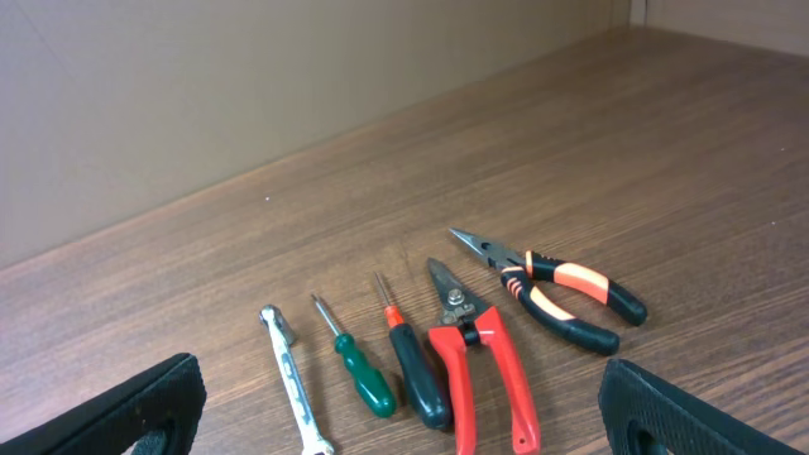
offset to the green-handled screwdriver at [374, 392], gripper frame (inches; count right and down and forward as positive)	(-0.7, 5.1, 4.6)
